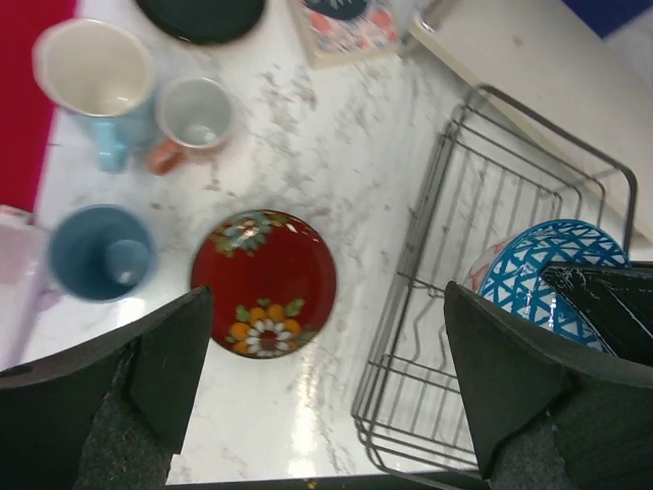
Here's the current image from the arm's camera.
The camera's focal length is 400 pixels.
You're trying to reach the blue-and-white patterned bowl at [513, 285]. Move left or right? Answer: right
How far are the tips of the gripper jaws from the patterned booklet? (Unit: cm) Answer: 43.5
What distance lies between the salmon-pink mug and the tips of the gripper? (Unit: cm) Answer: 31.5
